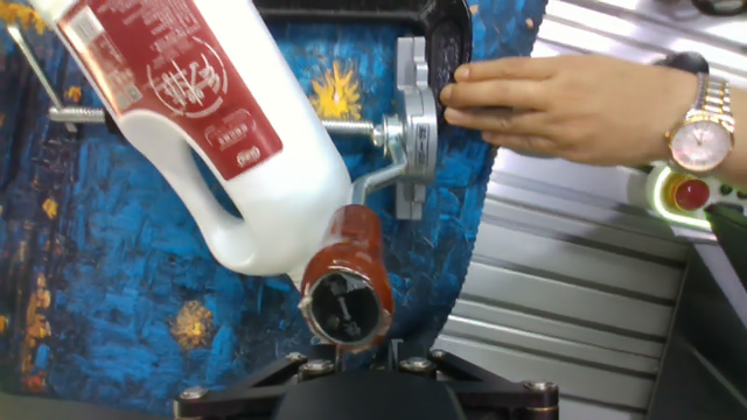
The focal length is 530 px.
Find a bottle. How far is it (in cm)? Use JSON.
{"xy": [180, 58], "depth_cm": 32.4}
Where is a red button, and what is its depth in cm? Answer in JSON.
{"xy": [693, 191], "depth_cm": 44.6}
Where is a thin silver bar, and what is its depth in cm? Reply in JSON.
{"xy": [14, 29], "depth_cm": 38.5}
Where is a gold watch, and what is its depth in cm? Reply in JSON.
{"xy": [702, 138], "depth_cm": 35.5}
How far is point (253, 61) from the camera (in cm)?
34.2
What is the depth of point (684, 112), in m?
0.367
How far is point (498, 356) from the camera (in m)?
0.524
